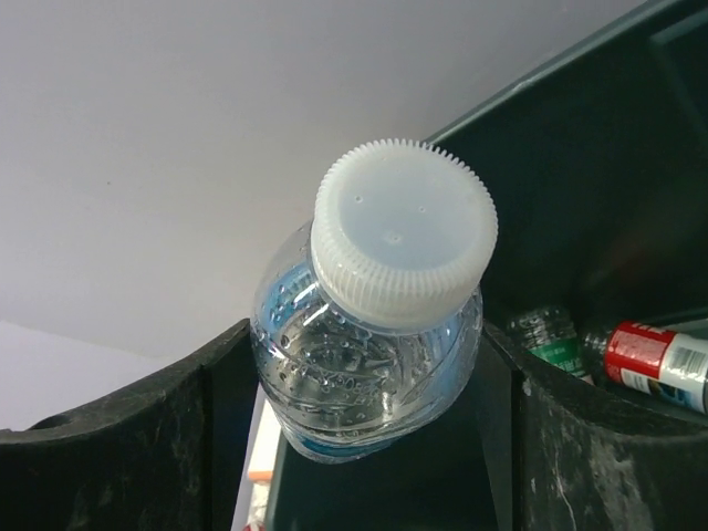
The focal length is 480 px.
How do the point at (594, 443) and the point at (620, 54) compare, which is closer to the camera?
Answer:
The point at (594, 443) sits closer.
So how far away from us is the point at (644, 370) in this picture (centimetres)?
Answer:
The depth is 40.6 centimetres.
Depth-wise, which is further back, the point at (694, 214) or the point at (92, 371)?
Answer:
Farther: the point at (92, 371)
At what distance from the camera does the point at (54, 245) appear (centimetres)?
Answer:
63.4 centimetres, roughly.
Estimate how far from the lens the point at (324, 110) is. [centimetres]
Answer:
Estimated at 40.0 centimetres.
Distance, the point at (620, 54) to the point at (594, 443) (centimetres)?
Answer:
Close to 24.6 centimetres.
